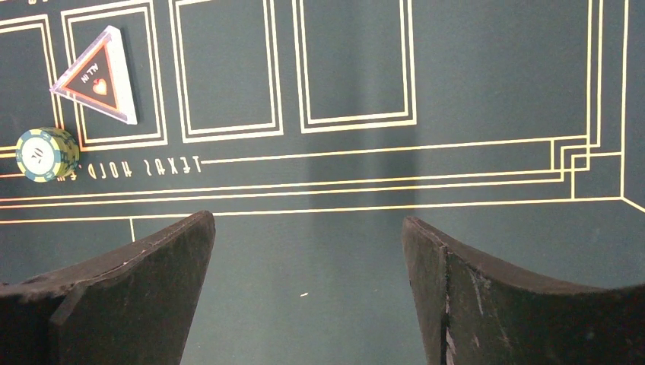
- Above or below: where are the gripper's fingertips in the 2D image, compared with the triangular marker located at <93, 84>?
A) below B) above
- A)
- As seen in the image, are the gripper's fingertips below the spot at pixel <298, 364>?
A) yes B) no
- B)
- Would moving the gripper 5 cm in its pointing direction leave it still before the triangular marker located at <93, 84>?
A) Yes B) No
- A)
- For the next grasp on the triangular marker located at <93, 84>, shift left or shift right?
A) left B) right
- A)
